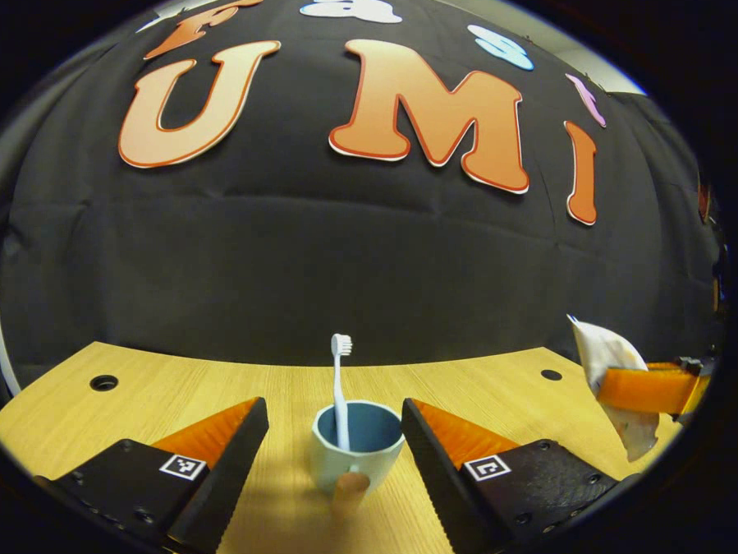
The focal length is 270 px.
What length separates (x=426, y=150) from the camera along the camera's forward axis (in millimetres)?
370

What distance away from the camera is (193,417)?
240 millimetres

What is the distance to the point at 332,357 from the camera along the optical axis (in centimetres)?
44.7

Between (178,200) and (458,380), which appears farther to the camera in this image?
(458,380)

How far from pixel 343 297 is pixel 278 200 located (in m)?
0.198

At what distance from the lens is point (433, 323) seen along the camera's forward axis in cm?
47.3

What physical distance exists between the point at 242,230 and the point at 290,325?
192mm

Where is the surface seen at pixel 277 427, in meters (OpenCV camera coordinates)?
(-0.112, 0.219, 0.271)

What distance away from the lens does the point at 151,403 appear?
233 mm

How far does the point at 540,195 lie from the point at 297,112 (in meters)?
0.482

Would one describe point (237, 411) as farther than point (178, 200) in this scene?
No

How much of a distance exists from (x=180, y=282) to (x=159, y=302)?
66mm

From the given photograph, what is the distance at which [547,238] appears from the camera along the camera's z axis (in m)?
0.470

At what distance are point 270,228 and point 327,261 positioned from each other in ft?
0.339

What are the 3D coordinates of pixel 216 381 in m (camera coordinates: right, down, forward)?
(-0.239, 0.190, 0.336)

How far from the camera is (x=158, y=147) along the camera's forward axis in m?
0.274

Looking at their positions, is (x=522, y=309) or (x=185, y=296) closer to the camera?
(x=185, y=296)

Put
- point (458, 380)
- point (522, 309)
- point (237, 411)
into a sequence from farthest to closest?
point (522, 309) > point (458, 380) > point (237, 411)

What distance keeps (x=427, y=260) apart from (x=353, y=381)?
0.261m

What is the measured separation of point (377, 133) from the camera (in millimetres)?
350

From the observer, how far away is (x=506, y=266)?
47.6 centimetres

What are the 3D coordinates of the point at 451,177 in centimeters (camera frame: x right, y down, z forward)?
(14.3, -18.7, 39.8)

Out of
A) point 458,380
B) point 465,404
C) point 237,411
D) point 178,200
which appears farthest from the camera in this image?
point 458,380
